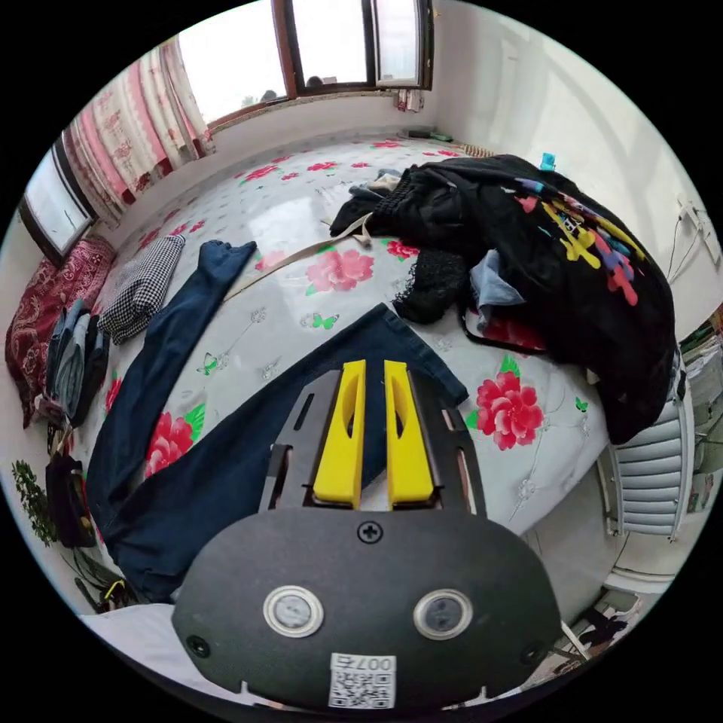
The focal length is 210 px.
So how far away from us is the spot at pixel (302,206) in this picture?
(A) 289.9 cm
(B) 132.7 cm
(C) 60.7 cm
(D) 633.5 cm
C
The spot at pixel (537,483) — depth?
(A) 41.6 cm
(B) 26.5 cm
B
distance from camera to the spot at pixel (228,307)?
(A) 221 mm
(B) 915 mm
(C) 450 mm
C
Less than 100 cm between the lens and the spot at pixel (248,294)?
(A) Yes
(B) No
A
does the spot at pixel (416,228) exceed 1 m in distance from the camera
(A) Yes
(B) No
B
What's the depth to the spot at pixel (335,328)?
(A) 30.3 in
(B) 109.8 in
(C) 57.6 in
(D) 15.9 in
D
